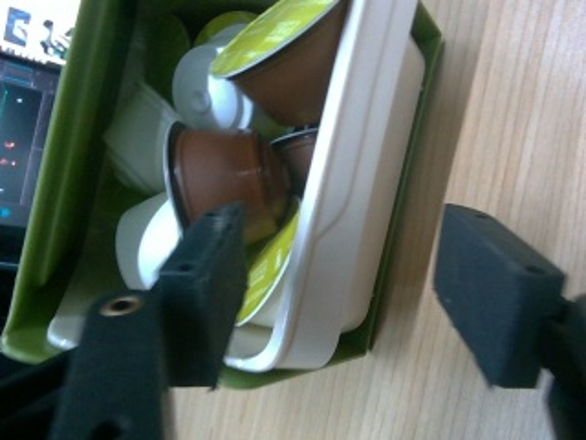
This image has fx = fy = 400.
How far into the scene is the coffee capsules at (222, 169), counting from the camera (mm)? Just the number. 130
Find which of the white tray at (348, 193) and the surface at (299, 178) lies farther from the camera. surface at (299, 178)
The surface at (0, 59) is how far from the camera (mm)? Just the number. 1446
